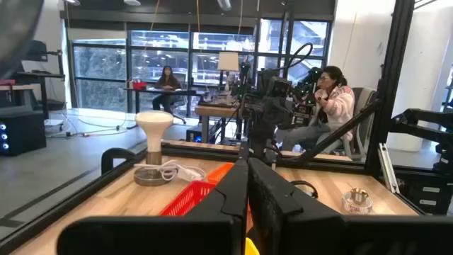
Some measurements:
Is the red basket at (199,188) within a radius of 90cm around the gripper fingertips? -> Yes
